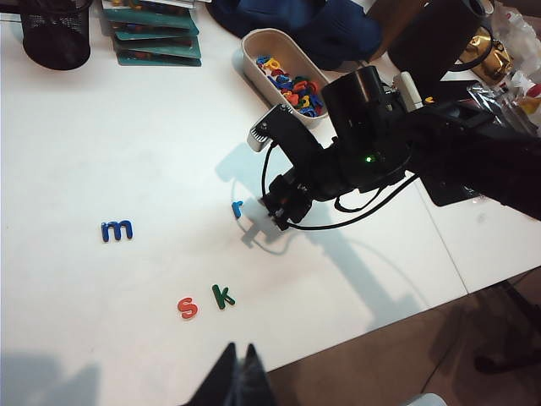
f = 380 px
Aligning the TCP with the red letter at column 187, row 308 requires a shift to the left.
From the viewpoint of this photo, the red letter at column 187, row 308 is 463 mm away.
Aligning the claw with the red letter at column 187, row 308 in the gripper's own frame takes 102 mm to the left and 255 mm down.
